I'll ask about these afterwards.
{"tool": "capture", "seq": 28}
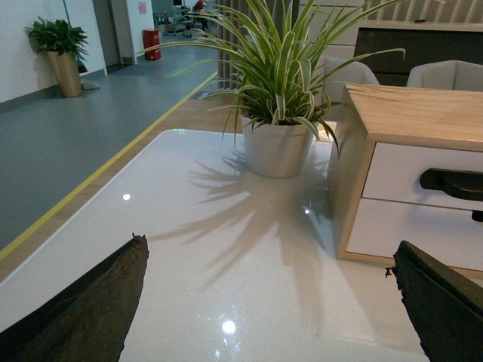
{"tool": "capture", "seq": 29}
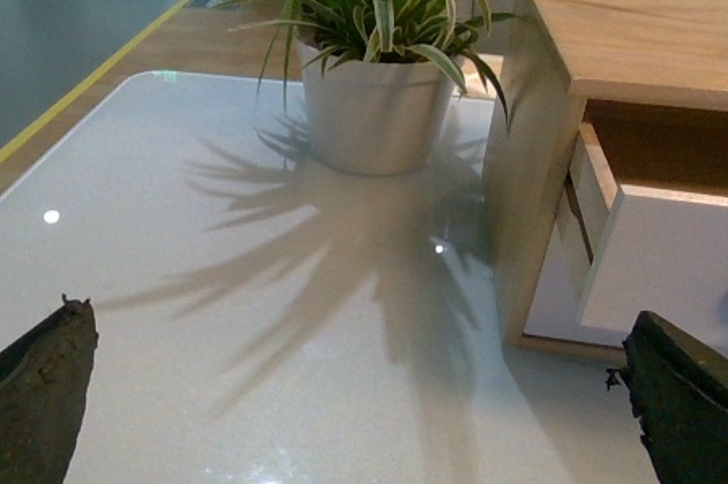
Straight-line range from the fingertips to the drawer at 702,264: 257 mm.
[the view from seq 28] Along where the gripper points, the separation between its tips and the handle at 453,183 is 227 mm.
